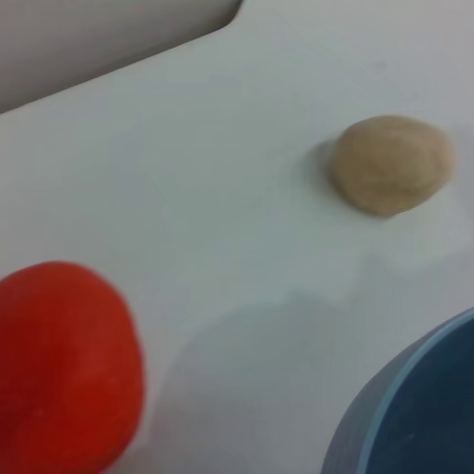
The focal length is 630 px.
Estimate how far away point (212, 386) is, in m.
0.291
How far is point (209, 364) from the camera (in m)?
0.296
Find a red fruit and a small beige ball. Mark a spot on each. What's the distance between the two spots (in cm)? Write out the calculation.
Red fruit: at (31, 385), depth ≈ 21.7 cm
Small beige ball: at (394, 161), depth ≈ 34.3 cm
Difference across the image ≈ 19.0 cm
Depth difference = 34.3 - 21.7 = 12.6 cm
Straight-line distance = √(difference across the image² + depth difference²) = √(19.0² + 12.6²) = 22.8 cm
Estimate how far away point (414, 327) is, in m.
0.335
